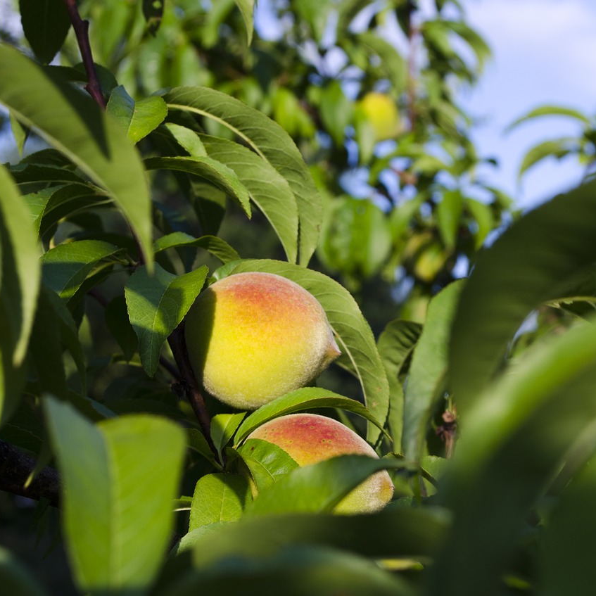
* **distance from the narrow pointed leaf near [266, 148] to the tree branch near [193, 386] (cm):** 12.9
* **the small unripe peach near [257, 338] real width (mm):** 55
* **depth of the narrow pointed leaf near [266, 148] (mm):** 524
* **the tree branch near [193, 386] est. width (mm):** 6
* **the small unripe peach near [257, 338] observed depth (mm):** 448
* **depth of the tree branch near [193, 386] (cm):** 46.0
